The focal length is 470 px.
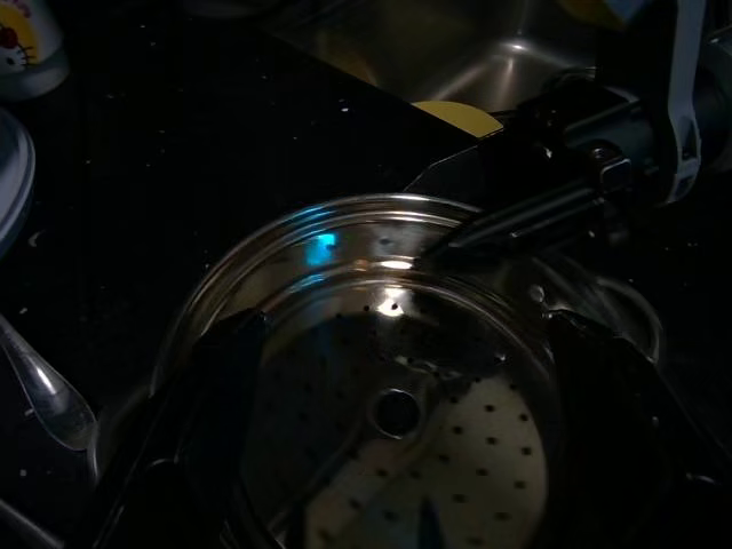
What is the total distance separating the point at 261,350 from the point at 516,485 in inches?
6.28

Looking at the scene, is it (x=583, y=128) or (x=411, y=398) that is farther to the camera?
(x=411, y=398)

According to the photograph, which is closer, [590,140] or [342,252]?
[590,140]

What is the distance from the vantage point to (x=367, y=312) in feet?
0.822

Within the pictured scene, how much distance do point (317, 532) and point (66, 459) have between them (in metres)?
0.121

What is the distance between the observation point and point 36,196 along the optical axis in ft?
1.005

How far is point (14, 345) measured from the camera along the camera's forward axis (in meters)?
0.244

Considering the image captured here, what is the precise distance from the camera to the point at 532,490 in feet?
0.671

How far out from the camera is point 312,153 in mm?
329

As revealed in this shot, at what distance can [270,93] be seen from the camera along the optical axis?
371mm

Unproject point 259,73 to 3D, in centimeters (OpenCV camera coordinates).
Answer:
(-9.2, -16.4, 38.5)

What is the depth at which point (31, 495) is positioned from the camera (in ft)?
0.666

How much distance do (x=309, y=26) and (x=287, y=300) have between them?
1.169ft

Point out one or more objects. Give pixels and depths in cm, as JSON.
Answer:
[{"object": "spoon", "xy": [46, 395], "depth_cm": 22.9}]

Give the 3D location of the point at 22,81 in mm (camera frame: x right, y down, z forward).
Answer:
(-263, -143, 349)

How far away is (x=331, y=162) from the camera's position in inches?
12.73

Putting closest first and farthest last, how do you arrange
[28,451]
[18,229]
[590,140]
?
[590,140] < [28,451] < [18,229]

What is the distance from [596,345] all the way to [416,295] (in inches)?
6.41
